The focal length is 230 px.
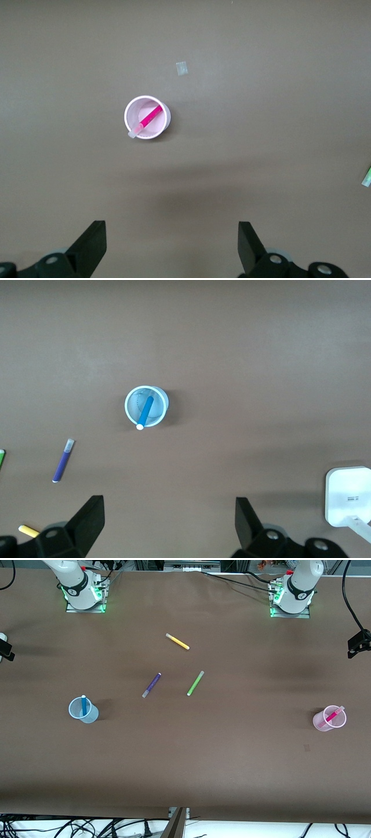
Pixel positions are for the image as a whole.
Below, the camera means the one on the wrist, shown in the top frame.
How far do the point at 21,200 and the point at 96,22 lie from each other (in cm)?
50.6

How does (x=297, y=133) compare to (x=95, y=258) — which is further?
(x=297, y=133)

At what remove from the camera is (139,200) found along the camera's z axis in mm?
592

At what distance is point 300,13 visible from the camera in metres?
0.520

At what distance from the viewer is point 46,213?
0.606 meters

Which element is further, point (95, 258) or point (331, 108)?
point (331, 108)

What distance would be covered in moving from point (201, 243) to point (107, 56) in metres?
0.538

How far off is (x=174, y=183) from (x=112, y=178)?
0.531ft

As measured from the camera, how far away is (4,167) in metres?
0.592

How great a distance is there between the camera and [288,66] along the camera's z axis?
1.759 feet

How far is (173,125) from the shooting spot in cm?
56.5

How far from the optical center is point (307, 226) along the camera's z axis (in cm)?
58.6

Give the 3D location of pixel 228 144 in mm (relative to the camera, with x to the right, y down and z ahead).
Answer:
(104, 6, 565)

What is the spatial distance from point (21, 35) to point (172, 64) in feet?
1.238

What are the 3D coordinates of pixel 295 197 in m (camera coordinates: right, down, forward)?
(0.279, 0.146, 0.578)

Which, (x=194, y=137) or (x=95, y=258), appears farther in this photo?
(x=194, y=137)

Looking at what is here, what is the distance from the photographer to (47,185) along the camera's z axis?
23.44 inches
